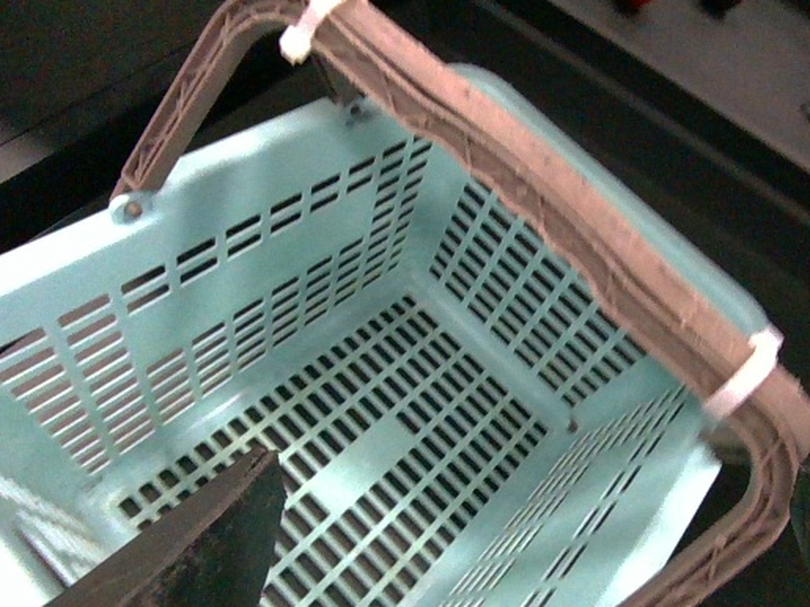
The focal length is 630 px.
- What's the distance between the gripper's fingertips and the basket at 365,422?
- 39.0 cm away.
- Left or right: which way must the jaws travel to line up with the tied brown handles at 603,249?
- Pretty sure it's right.
